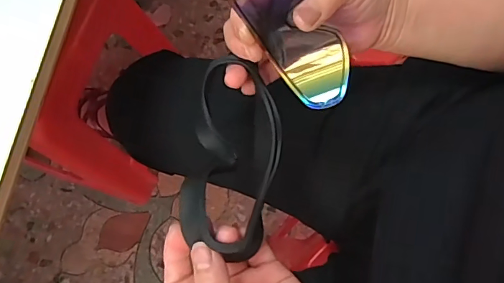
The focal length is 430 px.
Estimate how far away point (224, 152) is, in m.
0.27
